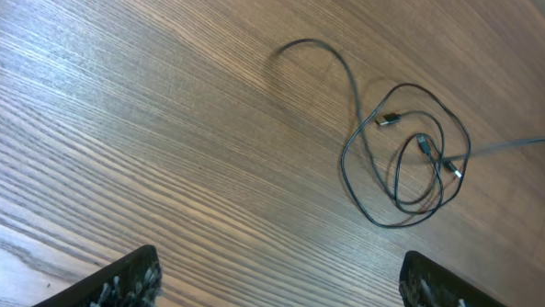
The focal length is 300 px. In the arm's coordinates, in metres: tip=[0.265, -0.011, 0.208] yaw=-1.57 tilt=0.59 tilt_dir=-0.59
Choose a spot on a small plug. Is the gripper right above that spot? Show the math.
Small plug: pixel (391, 119)
Where the gripper would land: (206, 194)
Error right in the image ≈ 0.232 m
Error up in the image ≈ 0.093 m
Image right, in the arm's axes = (cos(yaw), sin(yaw)) = (cos(-1.57), sin(-1.57)) = (0.001, -1.000)
Image up, in the arm's axes = (-sin(yaw), cos(yaw)) = (1.000, 0.001)
Move = error right * image right + error up * image up = 0.232 * (0.001, -1.000) + 0.093 * (1.000, 0.001) = (0.093, -0.232) m
Target = tip + move = (0.265, -0.011) + (0.093, -0.232) = (0.358, -0.243) m
Distance to move = sqrt(0.093^2 + (-0.232)^2) = 0.250 m
Lined up (within 0.02 m)? 0.250 >= 0.02, so no
